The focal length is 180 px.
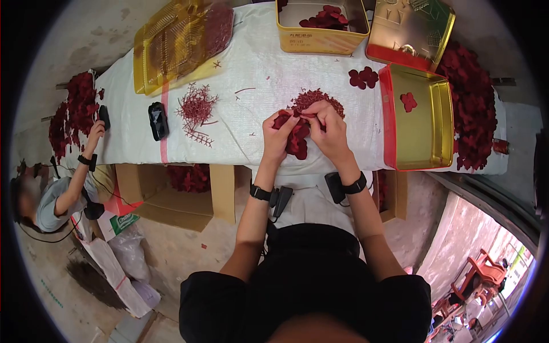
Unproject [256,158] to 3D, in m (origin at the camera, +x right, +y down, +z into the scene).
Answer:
(-0.056, -0.036, 0.417)

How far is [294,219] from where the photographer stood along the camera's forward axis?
425 mm

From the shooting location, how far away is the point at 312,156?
1.343 ft

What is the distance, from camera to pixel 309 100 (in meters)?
0.364

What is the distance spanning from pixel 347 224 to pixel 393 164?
0.641 feet

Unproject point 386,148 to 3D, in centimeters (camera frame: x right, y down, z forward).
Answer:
(26.4, -6.2, 37.4)

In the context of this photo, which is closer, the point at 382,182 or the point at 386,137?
the point at 386,137

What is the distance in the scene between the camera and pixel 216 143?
0.415 metres

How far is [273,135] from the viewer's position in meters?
0.347

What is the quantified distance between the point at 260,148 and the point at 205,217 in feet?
1.638

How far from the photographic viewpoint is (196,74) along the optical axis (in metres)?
0.373

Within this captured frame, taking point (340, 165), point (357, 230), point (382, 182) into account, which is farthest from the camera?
point (382, 182)

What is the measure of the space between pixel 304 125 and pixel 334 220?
0.825 feet

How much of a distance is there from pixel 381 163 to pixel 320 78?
26.2 centimetres

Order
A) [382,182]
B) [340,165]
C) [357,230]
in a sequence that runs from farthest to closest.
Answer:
[382,182], [357,230], [340,165]

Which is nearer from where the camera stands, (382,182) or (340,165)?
(340,165)

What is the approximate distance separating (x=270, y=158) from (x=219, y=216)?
1.510 ft

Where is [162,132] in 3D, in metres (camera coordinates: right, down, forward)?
(-0.326, -0.115, 0.402)

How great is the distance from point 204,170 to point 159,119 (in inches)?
22.53

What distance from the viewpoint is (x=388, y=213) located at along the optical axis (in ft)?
2.654

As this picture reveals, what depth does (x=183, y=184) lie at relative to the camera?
0.923 m

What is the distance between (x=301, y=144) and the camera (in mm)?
348

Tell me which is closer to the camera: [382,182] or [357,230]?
[357,230]
